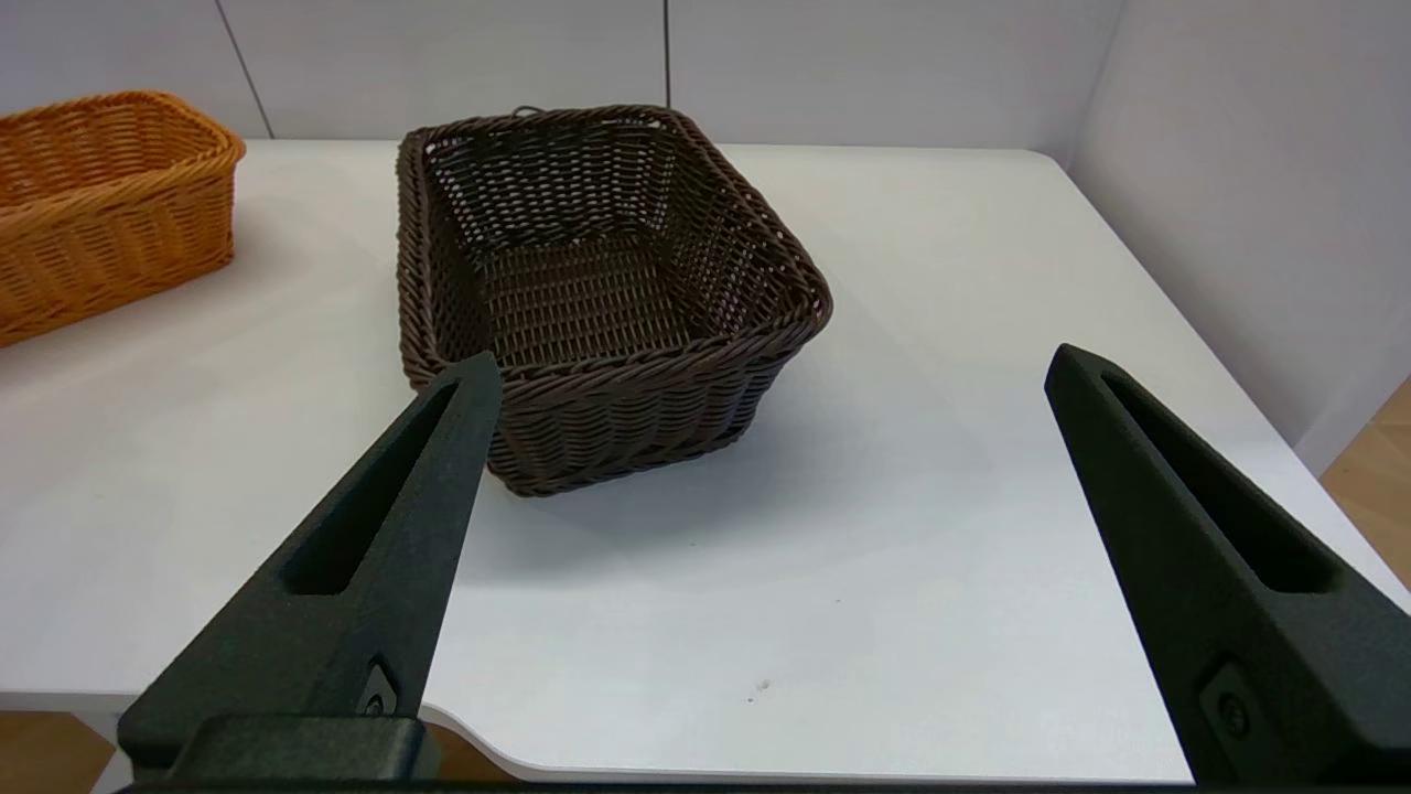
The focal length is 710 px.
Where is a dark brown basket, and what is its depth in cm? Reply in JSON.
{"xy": [595, 276], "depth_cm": 51.6}
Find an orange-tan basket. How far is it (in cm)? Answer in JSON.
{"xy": [99, 199], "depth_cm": 44.4}
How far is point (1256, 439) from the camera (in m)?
0.396
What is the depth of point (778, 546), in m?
0.335
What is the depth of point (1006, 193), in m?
0.641
